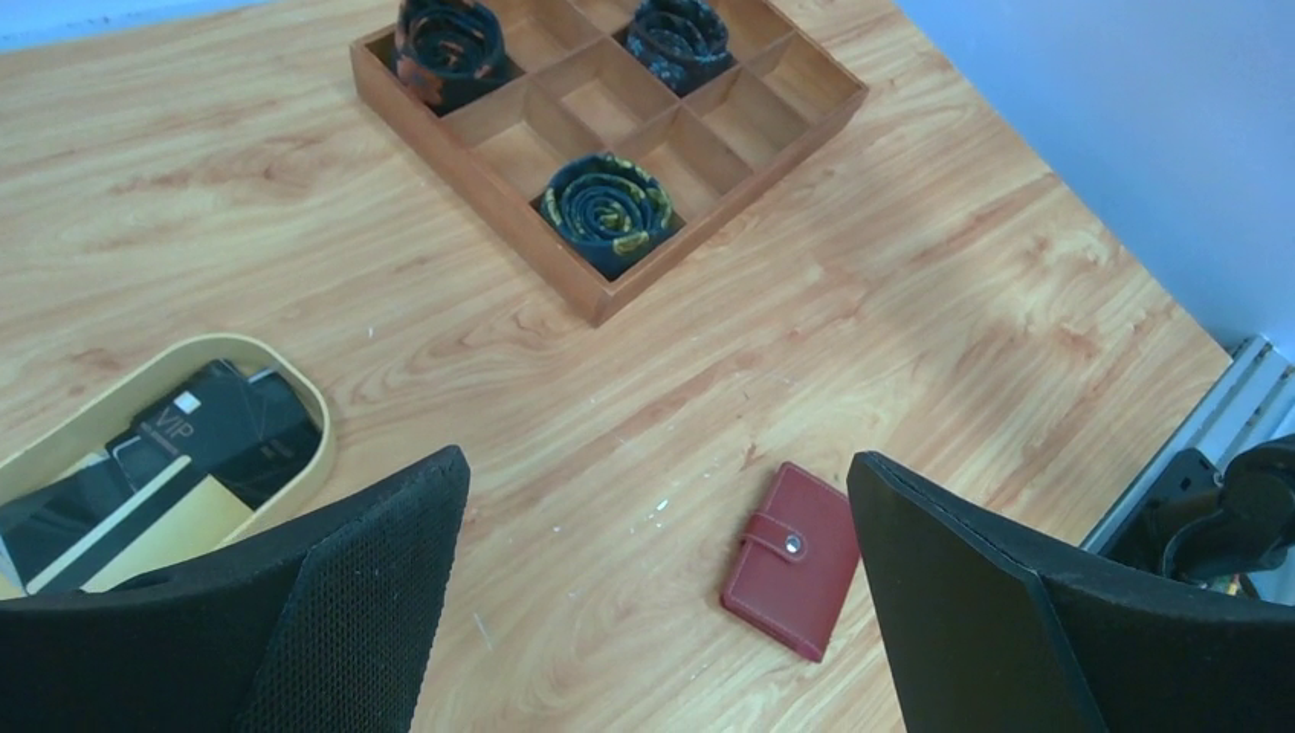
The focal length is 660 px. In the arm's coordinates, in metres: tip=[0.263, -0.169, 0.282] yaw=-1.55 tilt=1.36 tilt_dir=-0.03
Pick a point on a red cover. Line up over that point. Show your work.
Red cover: at (797, 556)
Where the gripper would land: (543, 613)
Gap right in the picture ~ 0.153 m
Gap up in the picture ~ 0.039 m
Picture right, in the arm's axes = (cos(yaw), sin(yaw)) = (cos(-1.55), sin(-1.55)) = (0.021, -1.000)
Picture up, in the arm's axes = (-sin(yaw), cos(yaw)) = (1.000, 0.021)
Move = gap right * picture right + gap up * picture up = 0.153 * (0.021, -1.000) + 0.039 * (1.000, 0.021) = (0.042, -0.152) m
Target = tip + move = (0.263, -0.169) + (0.042, -0.152) = (0.305, -0.321) m
Distance to move = sqrt(0.042**2 + (-0.152)**2) = 0.158 m
Already lined up (within 0.02 m)? 0.158 >= 0.02, so no
